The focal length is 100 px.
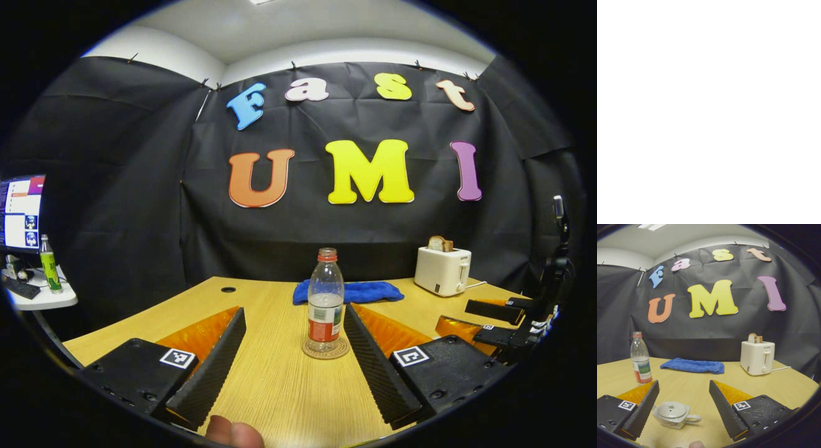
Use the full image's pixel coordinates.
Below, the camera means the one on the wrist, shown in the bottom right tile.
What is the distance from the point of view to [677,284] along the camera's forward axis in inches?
31.40

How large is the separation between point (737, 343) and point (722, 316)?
0.749 feet

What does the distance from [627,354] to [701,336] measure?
88.6 centimetres

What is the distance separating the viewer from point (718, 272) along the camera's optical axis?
26.92 inches

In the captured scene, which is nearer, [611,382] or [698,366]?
[611,382]

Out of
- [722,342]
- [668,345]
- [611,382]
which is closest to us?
[611,382]

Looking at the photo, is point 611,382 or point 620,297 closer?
point 611,382

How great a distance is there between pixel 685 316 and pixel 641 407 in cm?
74.7

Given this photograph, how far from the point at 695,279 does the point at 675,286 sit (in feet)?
0.676

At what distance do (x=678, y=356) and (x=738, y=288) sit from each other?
741 mm

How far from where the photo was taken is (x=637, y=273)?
93.5cm

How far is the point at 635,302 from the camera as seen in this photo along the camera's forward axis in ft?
3.017

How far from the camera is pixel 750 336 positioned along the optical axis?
544 mm

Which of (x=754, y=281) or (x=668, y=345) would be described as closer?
(x=754, y=281)

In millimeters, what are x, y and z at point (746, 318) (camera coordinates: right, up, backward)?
(249, 130, -614)

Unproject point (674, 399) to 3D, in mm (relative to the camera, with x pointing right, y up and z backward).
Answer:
(-93, -221, -232)

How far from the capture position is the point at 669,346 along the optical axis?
29.88 inches

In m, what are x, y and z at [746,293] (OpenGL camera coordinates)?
(0.283, 0.327, -0.607)

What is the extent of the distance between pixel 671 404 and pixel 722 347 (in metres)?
0.548

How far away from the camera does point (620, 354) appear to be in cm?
74.0

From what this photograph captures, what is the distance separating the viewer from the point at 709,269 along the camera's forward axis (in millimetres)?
709

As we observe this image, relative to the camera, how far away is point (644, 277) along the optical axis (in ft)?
3.177

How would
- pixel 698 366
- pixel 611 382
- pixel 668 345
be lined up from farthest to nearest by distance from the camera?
pixel 668 345 > pixel 698 366 > pixel 611 382
